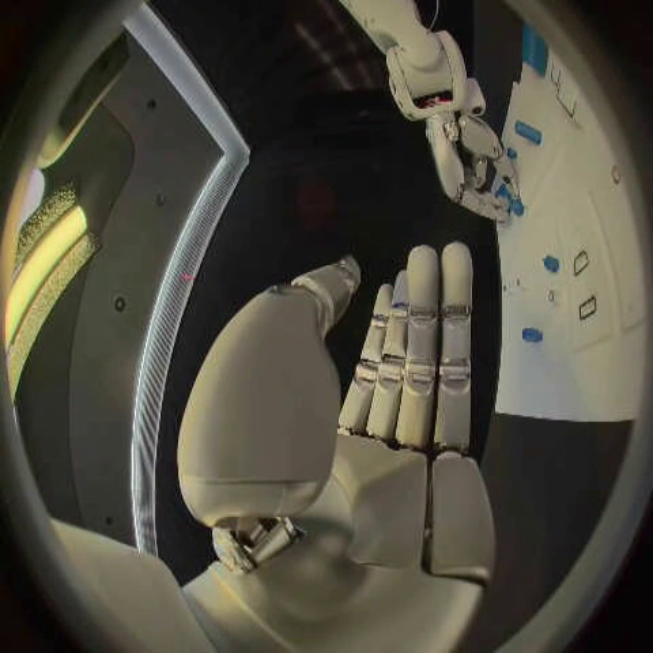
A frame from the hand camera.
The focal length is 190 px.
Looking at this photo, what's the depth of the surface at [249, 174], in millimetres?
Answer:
1290 millimetres
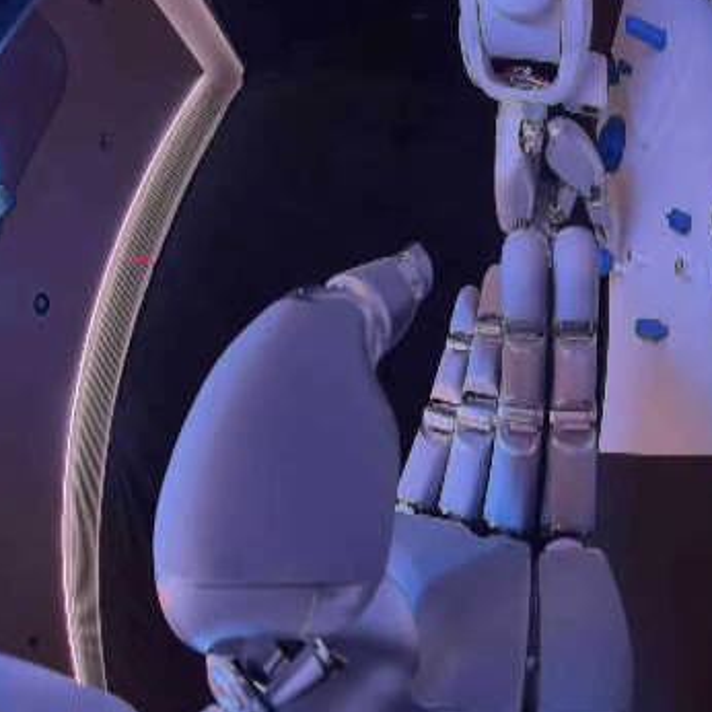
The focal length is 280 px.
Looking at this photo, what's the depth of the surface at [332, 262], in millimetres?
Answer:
809 millimetres
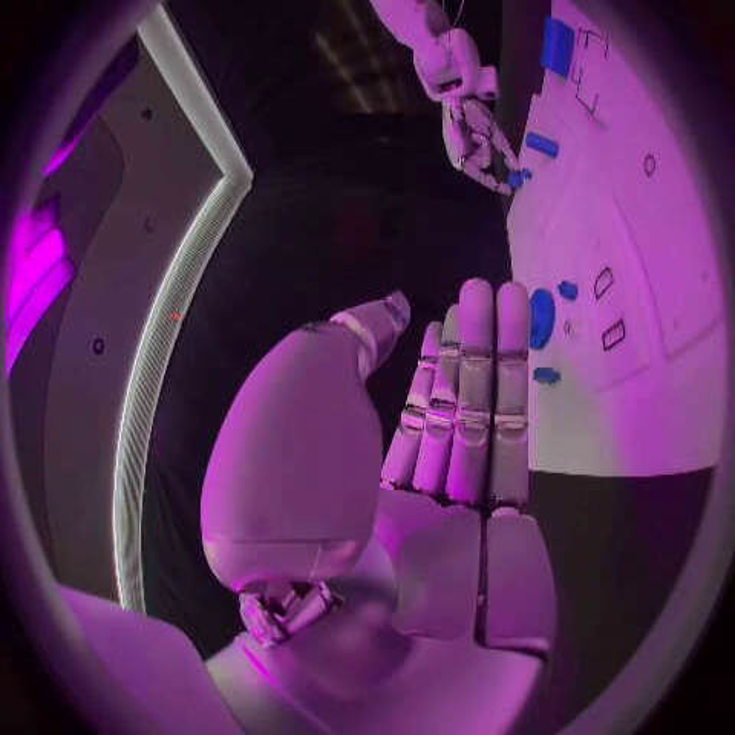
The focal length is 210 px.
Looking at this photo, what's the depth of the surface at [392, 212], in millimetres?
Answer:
875 millimetres
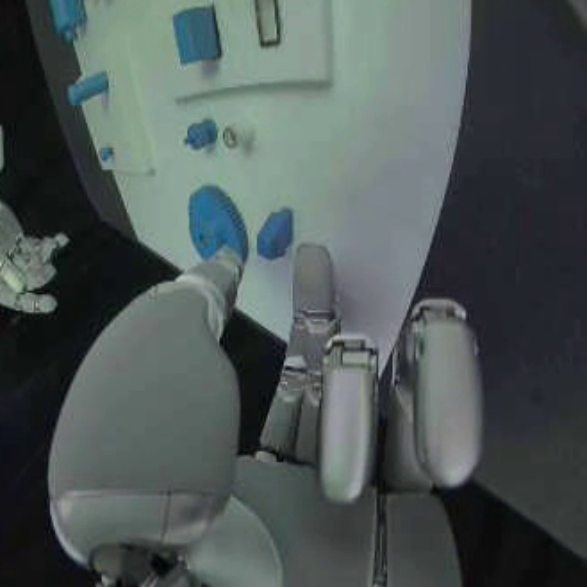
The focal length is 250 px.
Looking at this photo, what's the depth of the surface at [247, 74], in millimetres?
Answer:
104 millimetres
